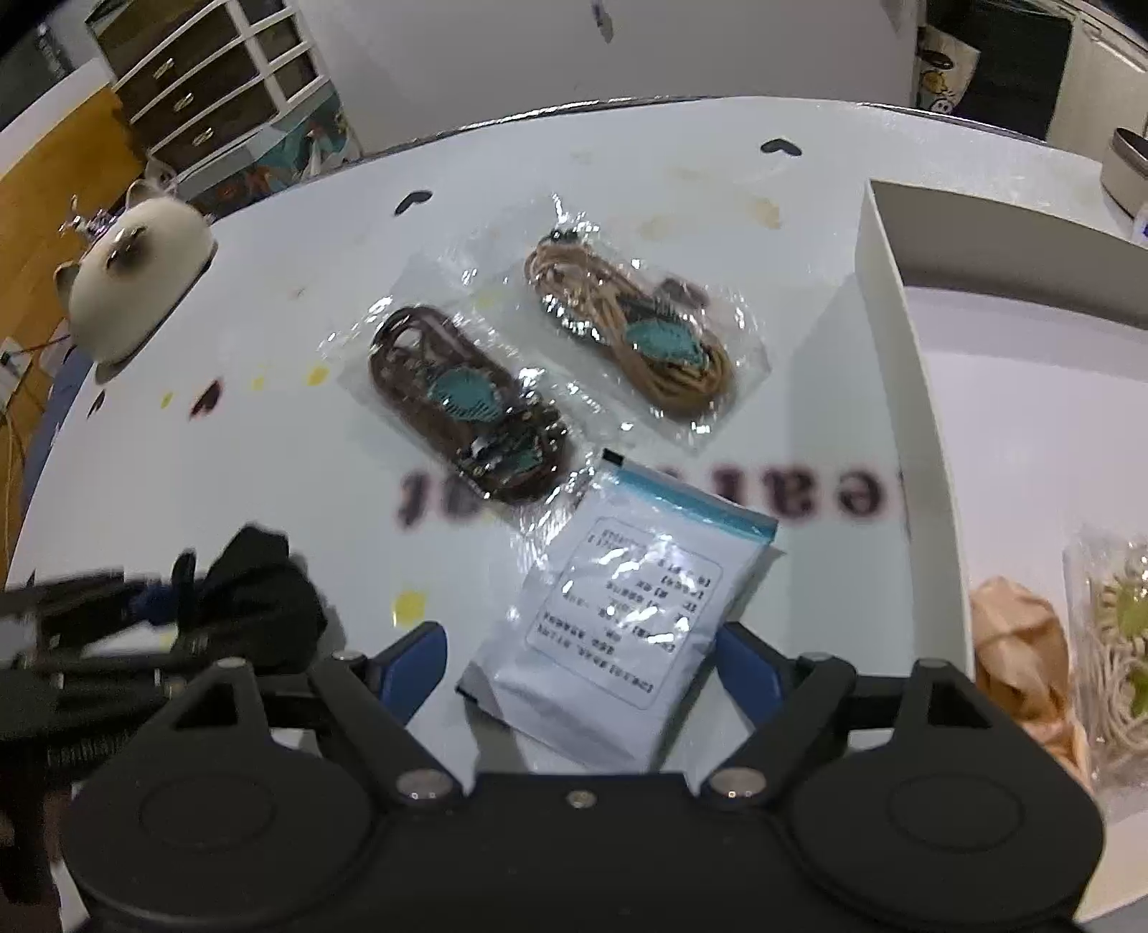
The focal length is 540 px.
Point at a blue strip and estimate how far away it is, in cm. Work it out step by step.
Position in the image: (694, 500)
Endpoints: (616, 471), (774, 535)
Size in pixels = √((774 - 616)² + (535 - 471)²) = 170 px
True size ≈ 6.0 cm
Depth = focal length · true size / size in pixels = 540 · 6.0 / 170 = 19.1 cm
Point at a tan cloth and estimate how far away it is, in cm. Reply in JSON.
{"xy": [1027, 661], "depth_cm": 10.2}
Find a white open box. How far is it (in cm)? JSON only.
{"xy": [890, 345], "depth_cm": 17.2}
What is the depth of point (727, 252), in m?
0.242
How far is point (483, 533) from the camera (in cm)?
19.8
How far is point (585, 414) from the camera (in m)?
0.212
